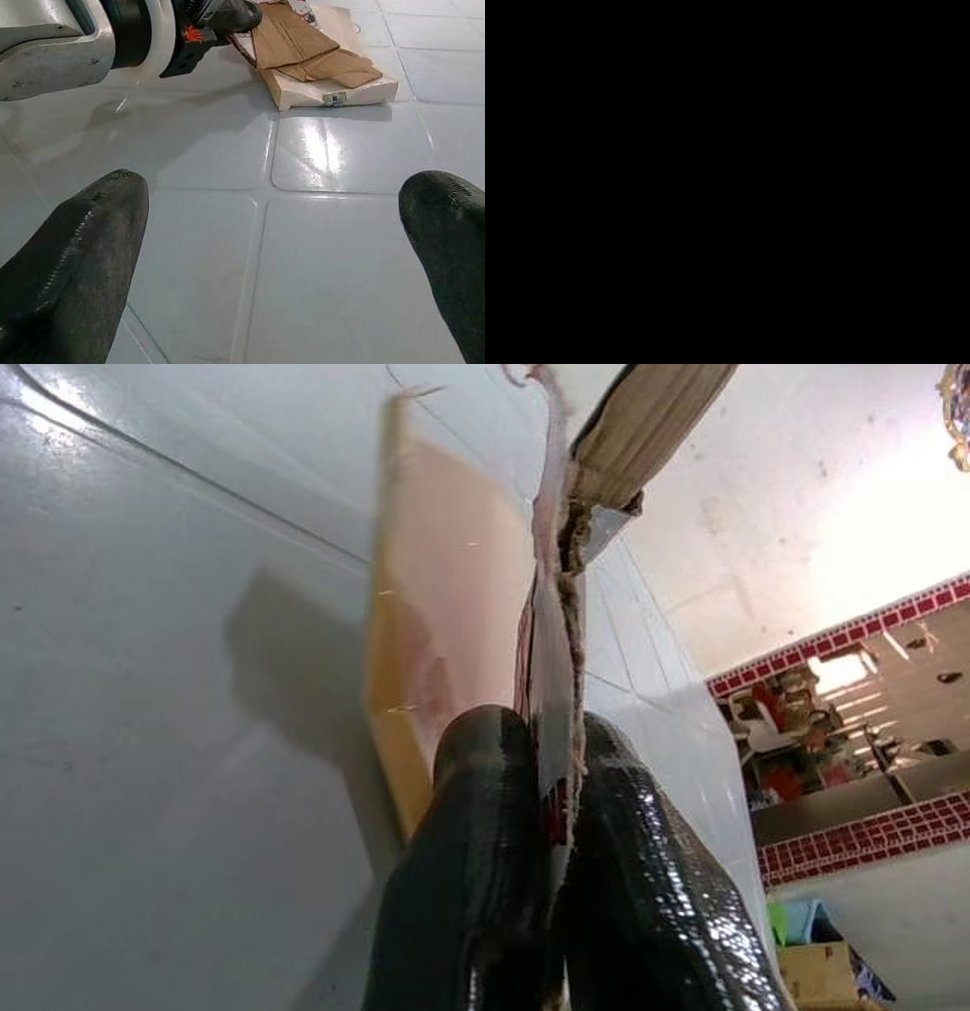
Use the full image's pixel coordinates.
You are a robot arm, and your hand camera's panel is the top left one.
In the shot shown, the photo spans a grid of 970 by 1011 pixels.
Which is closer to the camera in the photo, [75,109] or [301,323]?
[301,323]

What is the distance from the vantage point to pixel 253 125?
10.44 inches

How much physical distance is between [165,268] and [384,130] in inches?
6.96

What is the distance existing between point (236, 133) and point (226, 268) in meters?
0.107

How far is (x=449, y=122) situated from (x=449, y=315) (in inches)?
9.28

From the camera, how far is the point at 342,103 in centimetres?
29.3

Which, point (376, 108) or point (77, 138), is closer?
point (77, 138)

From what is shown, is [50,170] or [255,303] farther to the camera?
[50,170]

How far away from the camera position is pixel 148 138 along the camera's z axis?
24.6cm

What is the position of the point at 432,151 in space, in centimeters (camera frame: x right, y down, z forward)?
(12.0, -1.9, 25.3)

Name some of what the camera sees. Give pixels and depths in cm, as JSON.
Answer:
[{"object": "cardboard", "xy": [306, 48], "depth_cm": 31.6}]

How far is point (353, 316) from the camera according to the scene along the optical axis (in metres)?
0.160

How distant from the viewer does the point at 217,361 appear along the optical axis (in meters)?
0.144

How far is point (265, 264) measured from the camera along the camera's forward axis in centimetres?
17.7

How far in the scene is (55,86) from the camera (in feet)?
0.650

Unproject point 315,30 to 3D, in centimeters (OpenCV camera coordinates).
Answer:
(6.2, -12.8, 33.3)

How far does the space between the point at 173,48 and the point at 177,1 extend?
2.7 centimetres

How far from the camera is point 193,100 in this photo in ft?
0.936
